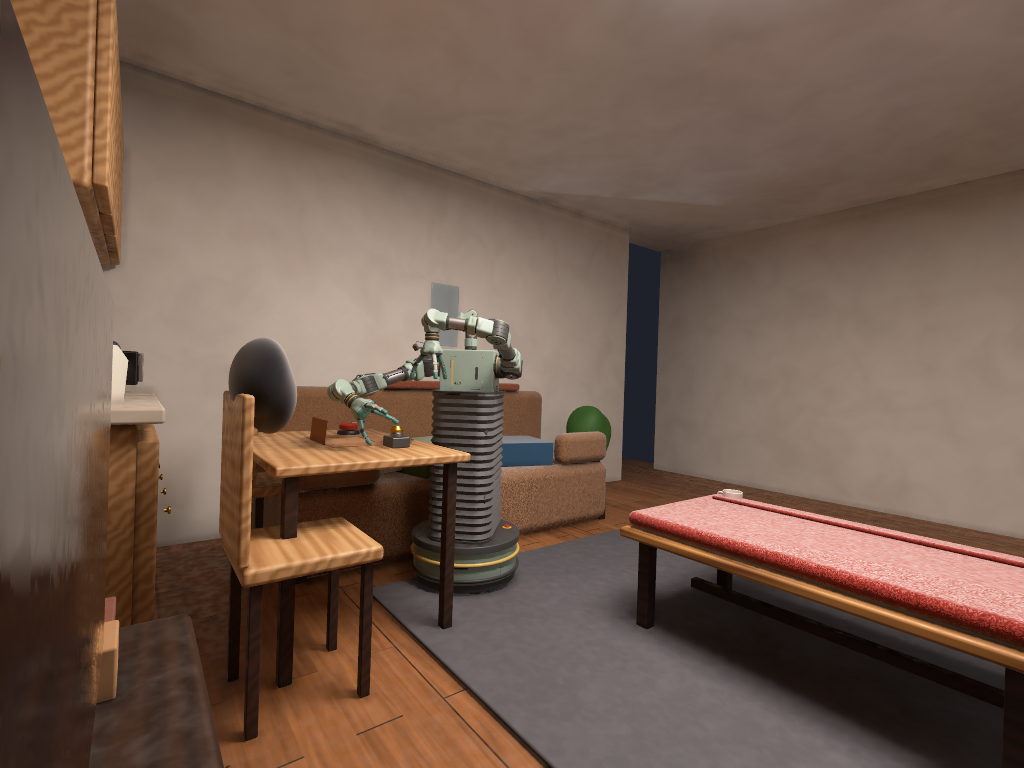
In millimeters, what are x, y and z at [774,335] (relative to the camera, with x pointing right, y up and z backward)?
(2656, 491, -4944)

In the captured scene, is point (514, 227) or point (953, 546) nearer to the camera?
point (953, 546)

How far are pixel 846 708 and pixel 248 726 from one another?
5.844 ft

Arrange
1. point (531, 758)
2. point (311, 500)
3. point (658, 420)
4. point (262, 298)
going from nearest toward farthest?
point (531, 758), point (311, 500), point (262, 298), point (658, 420)

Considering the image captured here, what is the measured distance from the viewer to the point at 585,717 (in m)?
1.448

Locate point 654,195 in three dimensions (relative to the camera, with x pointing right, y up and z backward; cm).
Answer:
(124.3, 164.4, -426.2)

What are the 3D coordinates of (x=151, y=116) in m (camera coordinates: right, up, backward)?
(-2.015, 1.495, -2.731)

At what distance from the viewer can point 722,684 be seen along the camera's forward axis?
5.356 ft

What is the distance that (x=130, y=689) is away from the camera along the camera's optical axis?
85.2 centimetres

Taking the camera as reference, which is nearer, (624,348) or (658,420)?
(624,348)

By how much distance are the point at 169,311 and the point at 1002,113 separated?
4.980m

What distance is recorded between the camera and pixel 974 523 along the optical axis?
3736 millimetres

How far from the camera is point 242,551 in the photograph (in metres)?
1.308

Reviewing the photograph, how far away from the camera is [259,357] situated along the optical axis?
1398 mm

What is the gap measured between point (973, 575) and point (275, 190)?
378.5cm

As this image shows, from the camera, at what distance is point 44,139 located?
0.594 feet

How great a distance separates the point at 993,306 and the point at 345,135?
492.5 centimetres

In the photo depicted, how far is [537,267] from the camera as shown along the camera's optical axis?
4.471m

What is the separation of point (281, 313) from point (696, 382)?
14.410 feet

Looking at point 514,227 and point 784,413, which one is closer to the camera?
point 514,227

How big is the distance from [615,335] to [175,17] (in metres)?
4.088

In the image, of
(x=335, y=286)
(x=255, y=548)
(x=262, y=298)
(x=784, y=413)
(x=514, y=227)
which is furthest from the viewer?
(x=784, y=413)

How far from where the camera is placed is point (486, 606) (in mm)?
2142
